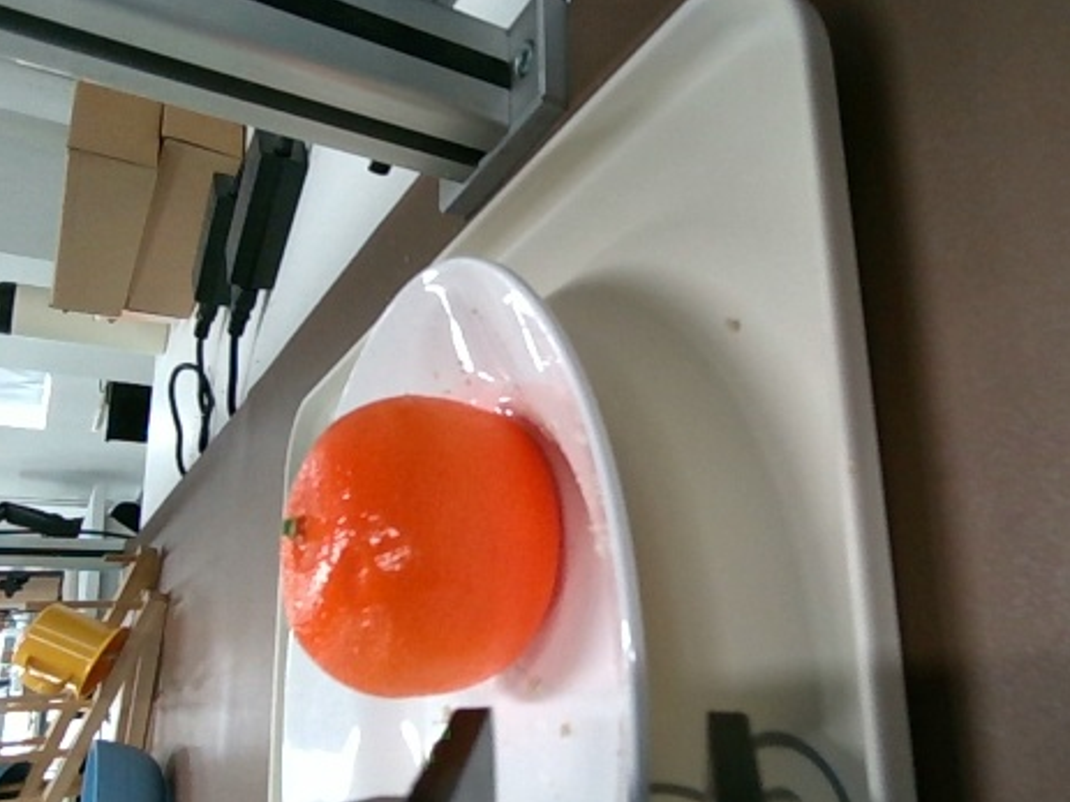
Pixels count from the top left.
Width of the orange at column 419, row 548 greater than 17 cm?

No

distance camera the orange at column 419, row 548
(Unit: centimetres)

19.9 cm

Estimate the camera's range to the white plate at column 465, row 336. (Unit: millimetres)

245 mm

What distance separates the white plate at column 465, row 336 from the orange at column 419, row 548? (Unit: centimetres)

7.0 cm

